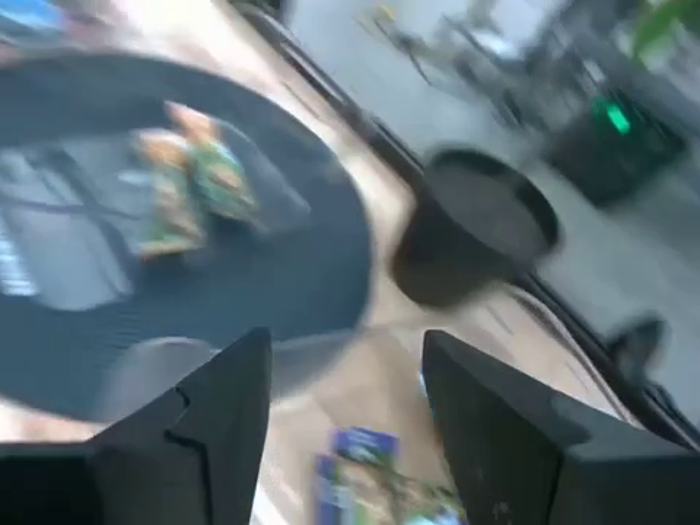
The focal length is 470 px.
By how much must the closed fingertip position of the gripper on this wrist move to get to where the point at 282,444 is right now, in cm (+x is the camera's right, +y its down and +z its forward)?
(-4.2, 9.2, 17.7)

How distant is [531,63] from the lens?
3267 millimetres

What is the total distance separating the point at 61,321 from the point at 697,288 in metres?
3.059

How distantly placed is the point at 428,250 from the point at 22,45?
0.410 meters

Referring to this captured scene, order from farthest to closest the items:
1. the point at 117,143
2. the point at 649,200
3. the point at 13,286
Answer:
the point at 649,200, the point at 117,143, the point at 13,286

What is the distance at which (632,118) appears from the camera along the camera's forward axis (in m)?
2.671

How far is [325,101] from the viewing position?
55.7cm

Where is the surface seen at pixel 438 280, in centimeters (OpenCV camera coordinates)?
(6.9, 1.5, 38.4)

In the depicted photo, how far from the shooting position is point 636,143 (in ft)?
8.838

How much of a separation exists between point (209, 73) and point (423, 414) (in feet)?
1.324

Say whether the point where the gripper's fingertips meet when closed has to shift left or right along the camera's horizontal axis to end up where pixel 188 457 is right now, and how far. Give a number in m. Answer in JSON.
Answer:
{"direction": "left", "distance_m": 0.019}

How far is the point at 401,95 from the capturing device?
2766 millimetres

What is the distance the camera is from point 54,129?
0.362 metres

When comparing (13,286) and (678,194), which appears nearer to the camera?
(13,286)

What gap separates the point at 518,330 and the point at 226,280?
0.877 feet

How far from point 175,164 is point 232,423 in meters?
0.328

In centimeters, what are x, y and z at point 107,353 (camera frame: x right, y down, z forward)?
(-14.7, 5.5, 27.3)

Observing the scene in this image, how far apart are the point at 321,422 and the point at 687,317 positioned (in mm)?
2645

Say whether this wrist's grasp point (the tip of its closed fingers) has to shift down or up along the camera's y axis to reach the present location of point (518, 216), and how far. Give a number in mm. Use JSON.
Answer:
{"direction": "up", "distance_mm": 56}

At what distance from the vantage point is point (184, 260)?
33.3cm

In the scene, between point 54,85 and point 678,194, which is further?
point 678,194

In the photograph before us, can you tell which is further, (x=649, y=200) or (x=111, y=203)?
(x=649, y=200)

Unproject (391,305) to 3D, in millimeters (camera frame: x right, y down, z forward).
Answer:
(34, 36, 400)

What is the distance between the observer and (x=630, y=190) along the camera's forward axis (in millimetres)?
2828

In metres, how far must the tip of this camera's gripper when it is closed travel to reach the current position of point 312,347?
0.235

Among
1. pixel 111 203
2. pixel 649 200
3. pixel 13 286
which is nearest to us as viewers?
pixel 13 286

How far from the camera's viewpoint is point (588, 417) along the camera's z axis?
68mm
